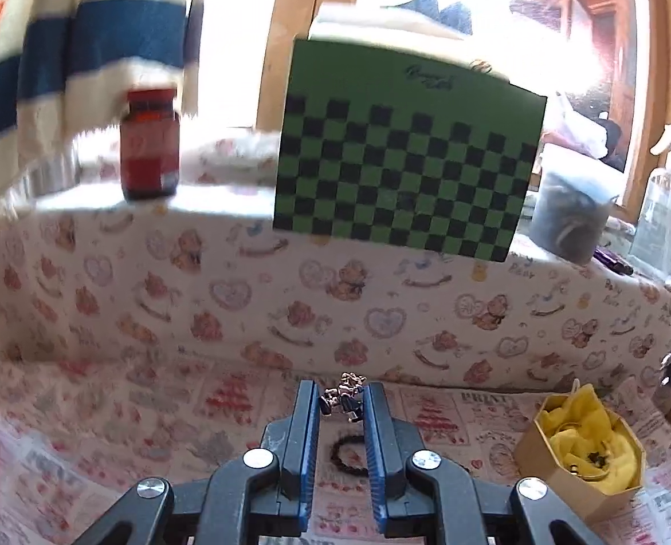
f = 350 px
The estimated depth of the surface at (502, 443) from the camera is 25 centimetres.
From the viewpoint of this photo, the red jar at (150, 142) is 25 centimetres away.
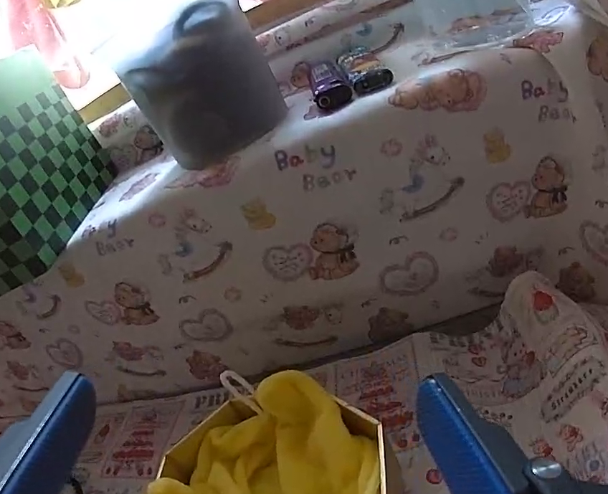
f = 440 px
The estimated depth of the yellow cloth at (261, 490) from the camera is 20 centimetres.
From the viewpoint of this photo, the grey tub at (203, 88) is 22 centimetres away.
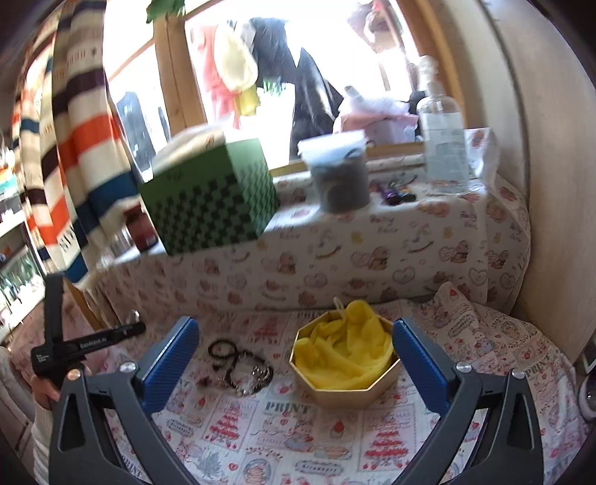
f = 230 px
The estimated depth of the printed tablecloth at (283, 448) from the camera is 16 centimetres.
From the viewpoint of this photo, the gold octagonal box at (345, 368) is 22 centimetres away.
